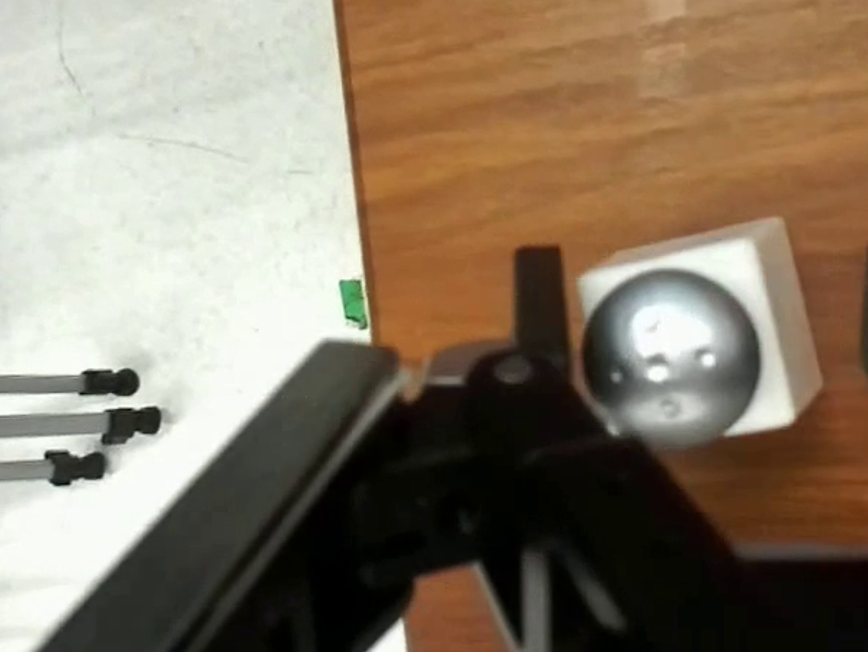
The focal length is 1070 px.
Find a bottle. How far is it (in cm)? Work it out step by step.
Location: (692, 345)
Edge pixels: (672, 241), (717, 437)
Apparent size = √((717 − 672)² + (437 − 241)²) = 201 px
Real size ≈ 3.0 cm
Depth = focal length × real size / apparent size = 1070 × 3.0 / 201 = 16.0 cm
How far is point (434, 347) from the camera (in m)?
0.24
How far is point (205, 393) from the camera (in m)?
1.07
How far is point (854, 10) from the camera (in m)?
0.22
